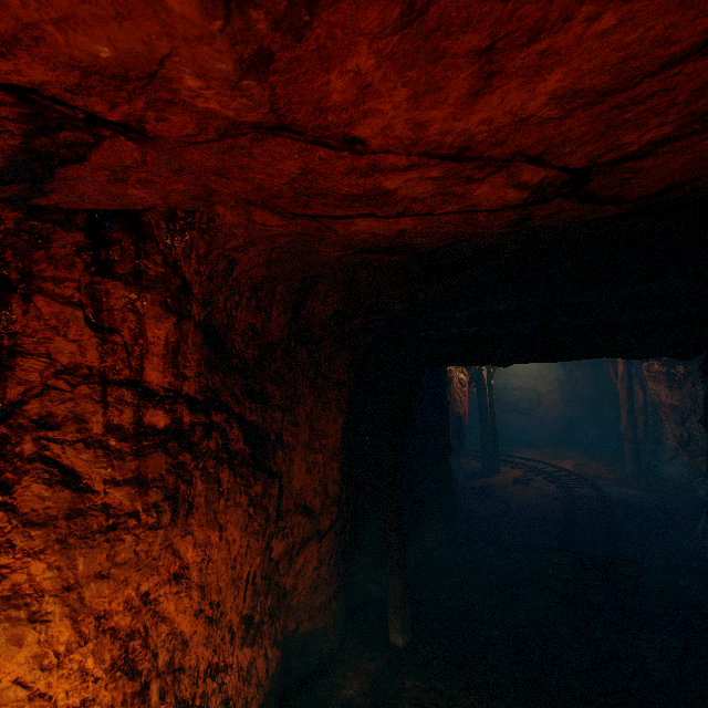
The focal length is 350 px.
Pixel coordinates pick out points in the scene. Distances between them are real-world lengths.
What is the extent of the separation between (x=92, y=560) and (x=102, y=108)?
2.21m

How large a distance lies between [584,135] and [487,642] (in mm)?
5629

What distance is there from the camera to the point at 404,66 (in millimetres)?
932

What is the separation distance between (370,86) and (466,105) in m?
0.30

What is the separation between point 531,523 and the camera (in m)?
7.94

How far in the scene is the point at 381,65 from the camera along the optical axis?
0.93 m

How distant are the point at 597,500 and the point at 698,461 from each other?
236 centimetres

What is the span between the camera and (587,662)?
167 inches

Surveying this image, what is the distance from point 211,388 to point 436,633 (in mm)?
4749

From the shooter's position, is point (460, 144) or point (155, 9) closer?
point (155, 9)

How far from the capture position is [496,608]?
5285mm

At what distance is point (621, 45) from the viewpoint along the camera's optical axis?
861mm

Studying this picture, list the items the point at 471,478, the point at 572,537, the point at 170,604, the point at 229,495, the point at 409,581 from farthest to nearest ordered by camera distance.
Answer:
the point at 471,478
the point at 572,537
the point at 409,581
the point at 229,495
the point at 170,604

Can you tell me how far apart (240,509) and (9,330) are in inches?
80.9

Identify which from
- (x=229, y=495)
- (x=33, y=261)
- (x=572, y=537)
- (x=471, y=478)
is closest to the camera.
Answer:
(x=33, y=261)

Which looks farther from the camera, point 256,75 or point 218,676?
point 218,676

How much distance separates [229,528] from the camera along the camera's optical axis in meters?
2.90

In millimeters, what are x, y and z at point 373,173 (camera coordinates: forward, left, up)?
(1377, -75, 704)

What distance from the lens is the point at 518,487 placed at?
9.91m

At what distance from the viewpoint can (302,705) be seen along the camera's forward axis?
3.94m

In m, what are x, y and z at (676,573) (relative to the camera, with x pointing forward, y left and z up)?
(5.98, -5.44, -3.71)

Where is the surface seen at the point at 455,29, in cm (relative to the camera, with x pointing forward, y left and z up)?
(83, -24, 76)

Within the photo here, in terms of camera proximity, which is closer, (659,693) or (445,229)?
(445,229)
